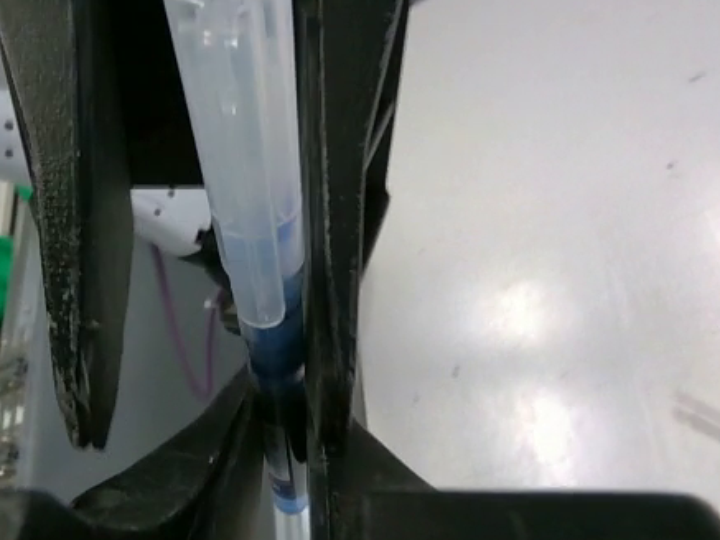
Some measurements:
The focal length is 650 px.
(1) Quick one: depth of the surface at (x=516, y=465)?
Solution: 47.0 centimeters
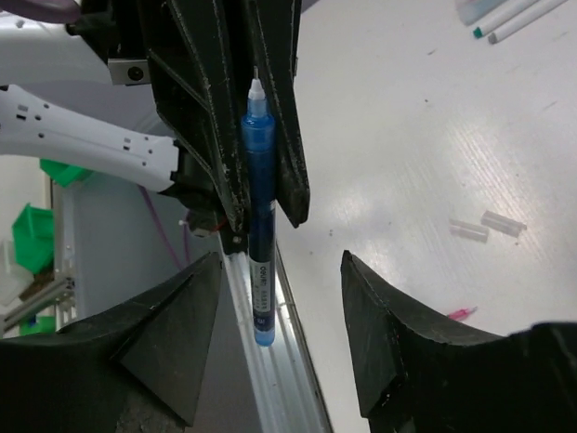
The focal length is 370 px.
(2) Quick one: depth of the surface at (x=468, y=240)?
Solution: 41.6 centimeters
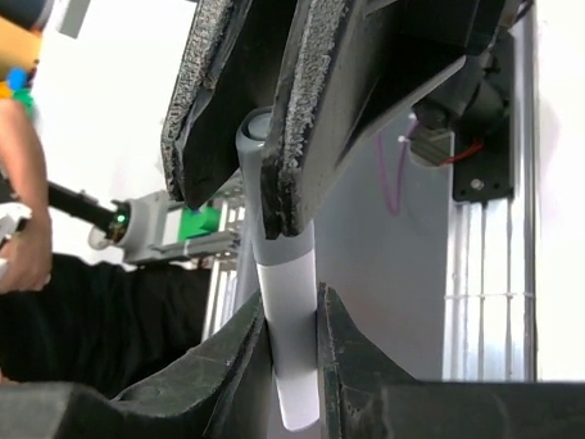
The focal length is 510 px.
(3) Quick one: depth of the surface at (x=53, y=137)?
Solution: 202.8 centimeters
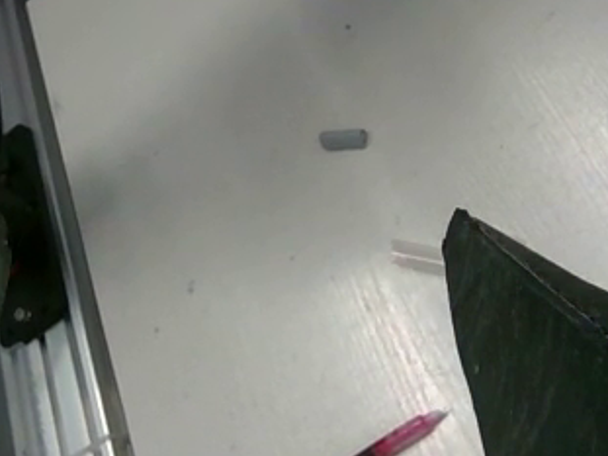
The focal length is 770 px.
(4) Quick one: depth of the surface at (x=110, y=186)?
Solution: 62.4 centimeters
